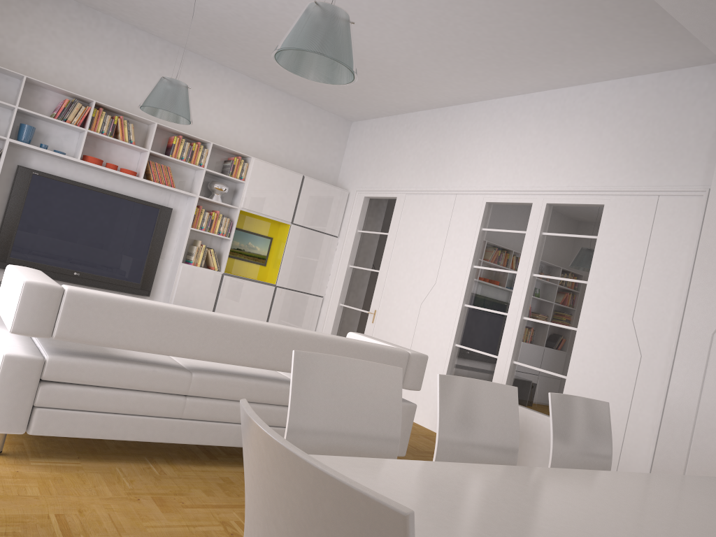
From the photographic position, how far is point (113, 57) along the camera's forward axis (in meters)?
6.96

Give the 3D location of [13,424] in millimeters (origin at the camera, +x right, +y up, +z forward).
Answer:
(-1628, -797, 2930)

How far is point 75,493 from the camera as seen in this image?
275 cm

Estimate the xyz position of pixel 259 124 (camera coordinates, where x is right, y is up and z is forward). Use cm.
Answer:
(-128, 169, 801)

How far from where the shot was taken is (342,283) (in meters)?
8.07

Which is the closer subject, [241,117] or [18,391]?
[18,391]

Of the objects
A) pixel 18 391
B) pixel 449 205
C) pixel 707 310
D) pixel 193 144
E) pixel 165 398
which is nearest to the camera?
pixel 18 391

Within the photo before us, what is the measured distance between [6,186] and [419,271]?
14.5 ft

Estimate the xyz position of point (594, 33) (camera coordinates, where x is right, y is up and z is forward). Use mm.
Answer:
(1803, 1688, 4721)

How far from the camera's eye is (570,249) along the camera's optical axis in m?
5.44

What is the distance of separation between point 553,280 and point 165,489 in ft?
12.3

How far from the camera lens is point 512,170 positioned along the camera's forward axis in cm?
614

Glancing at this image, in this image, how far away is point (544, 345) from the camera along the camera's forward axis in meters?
5.42

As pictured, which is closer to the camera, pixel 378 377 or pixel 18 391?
pixel 378 377

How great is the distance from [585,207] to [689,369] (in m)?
1.72

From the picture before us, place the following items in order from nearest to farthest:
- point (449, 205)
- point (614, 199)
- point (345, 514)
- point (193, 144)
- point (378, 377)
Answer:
point (345, 514)
point (378, 377)
point (614, 199)
point (449, 205)
point (193, 144)

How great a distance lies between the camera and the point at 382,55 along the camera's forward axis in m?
6.14

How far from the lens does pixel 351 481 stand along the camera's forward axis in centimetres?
78

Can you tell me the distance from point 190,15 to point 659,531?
20.2ft

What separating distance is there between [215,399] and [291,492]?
2772mm

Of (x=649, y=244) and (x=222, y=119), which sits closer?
(x=649, y=244)

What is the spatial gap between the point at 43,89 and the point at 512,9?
484 centimetres

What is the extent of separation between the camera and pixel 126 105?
7083mm
